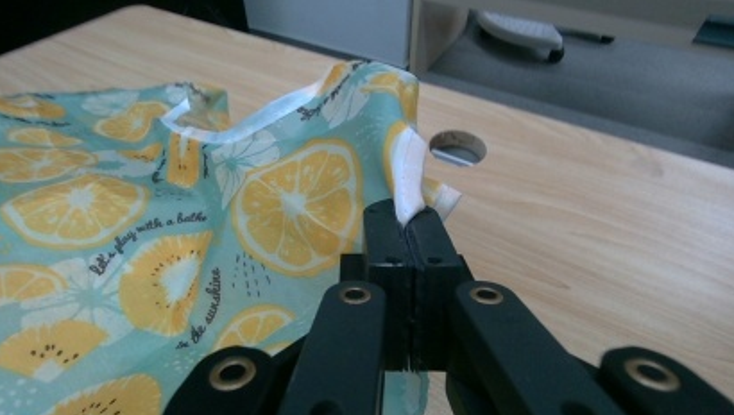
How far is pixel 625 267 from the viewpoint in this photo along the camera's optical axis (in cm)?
25.5

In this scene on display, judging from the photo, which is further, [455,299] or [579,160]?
[579,160]

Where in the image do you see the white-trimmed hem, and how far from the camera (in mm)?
(410, 170), 111 mm

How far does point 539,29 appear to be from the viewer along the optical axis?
158.8cm

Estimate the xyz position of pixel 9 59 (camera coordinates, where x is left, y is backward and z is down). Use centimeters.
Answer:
(43.5, -46.7, -18.0)

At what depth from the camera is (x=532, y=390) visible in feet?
0.160

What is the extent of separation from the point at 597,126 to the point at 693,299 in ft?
4.109

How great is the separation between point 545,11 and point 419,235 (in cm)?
134.6

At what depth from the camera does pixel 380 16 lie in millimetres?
1373

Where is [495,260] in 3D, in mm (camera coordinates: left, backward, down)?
(-85, -260, 35)

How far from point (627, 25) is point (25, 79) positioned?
136.5 cm

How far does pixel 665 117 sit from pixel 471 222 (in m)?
1.452

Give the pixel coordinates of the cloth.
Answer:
(163, 224)

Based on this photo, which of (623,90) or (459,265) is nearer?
(459,265)

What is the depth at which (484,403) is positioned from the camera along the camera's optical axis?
0.064m

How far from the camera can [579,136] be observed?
0.351 meters

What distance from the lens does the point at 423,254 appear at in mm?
81

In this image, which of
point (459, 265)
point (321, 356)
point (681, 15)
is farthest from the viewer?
point (681, 15)

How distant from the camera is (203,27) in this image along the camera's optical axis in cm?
52.6
